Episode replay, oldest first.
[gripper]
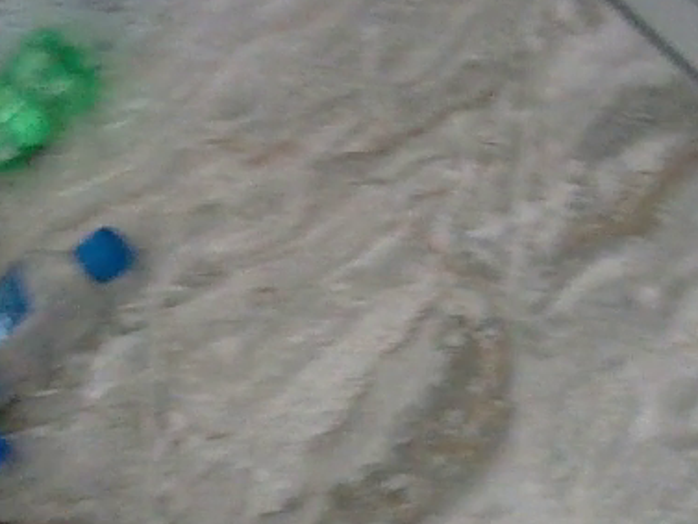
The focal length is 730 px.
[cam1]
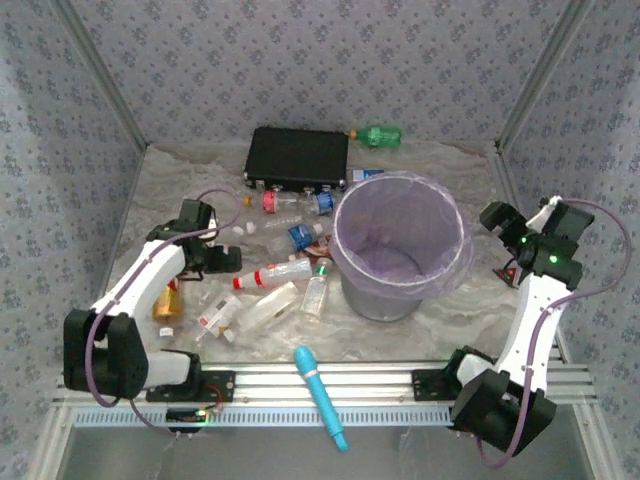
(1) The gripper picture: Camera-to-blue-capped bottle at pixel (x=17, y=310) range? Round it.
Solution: 43 cm
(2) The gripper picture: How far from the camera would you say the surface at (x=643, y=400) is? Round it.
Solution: 29 cm
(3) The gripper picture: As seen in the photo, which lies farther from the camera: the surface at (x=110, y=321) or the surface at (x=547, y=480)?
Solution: the surface at (x=110, y=321)
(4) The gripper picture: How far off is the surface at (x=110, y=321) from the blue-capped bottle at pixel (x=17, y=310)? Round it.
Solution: 6 cm
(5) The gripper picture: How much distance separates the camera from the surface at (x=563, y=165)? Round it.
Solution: 34 cm
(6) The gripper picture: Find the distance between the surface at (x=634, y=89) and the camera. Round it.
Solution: 34 cm
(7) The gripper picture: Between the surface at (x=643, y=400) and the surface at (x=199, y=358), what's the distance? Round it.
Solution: 24 cm
